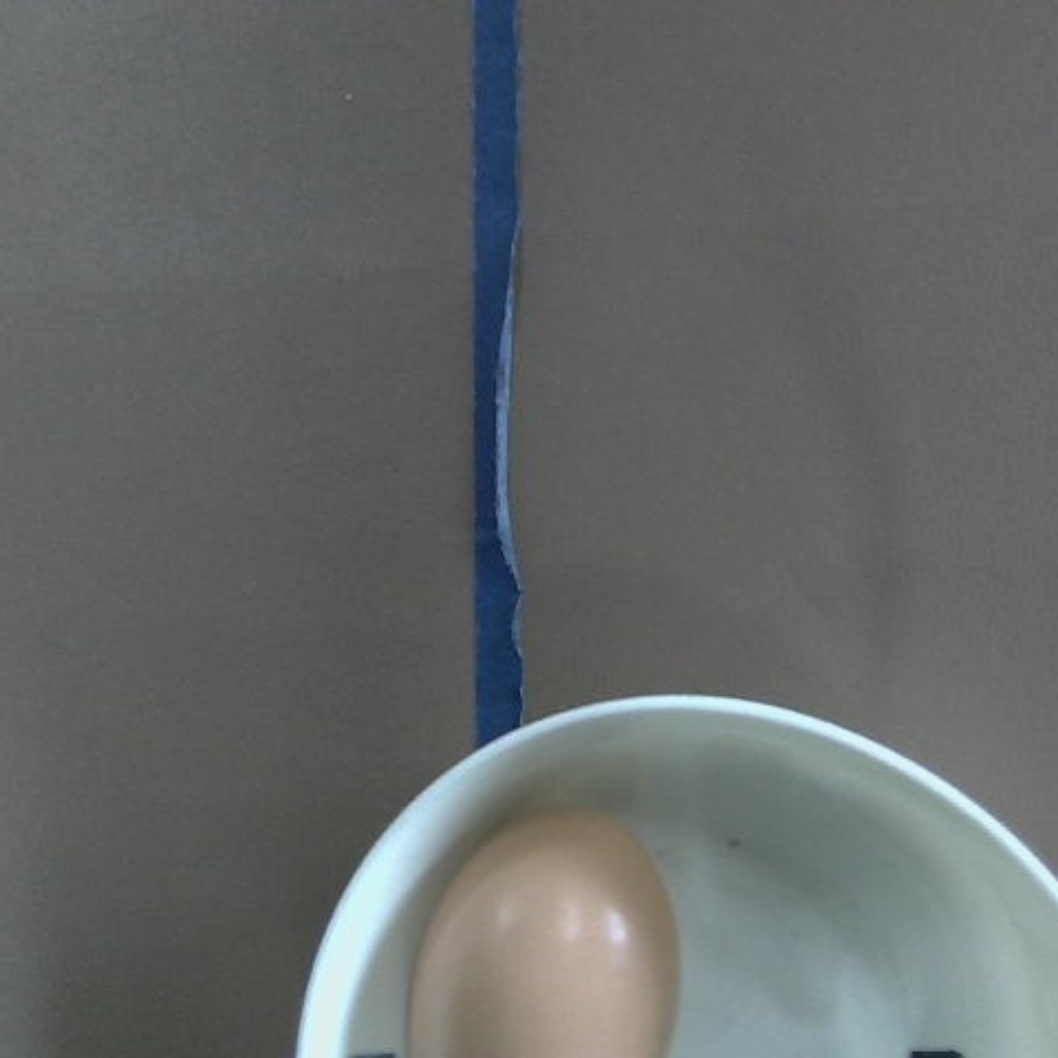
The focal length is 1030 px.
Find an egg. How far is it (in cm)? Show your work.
Location: (549, 948)
Opposite edges: (426, 933), (675, 933)
Span in the image = 675 − 426 = 249 px
Actual span ≈ 4.0 cm
Depth = focal length × actual span / span in the image = 1030 × 4.0 / 249 = 16.5 cm
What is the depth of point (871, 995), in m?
0.178
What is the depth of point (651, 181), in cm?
20.0
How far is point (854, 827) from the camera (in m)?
0.170
